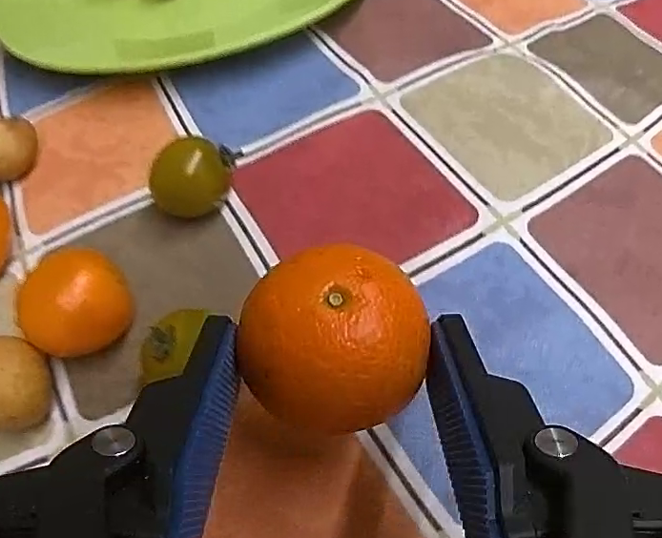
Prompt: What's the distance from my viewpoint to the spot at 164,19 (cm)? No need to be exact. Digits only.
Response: 27

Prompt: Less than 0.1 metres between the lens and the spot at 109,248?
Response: nope

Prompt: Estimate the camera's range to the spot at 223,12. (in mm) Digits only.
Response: 266

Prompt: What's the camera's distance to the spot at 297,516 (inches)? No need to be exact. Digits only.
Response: 6

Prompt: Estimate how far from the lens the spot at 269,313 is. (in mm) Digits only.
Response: 113

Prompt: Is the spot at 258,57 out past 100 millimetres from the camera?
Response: yep

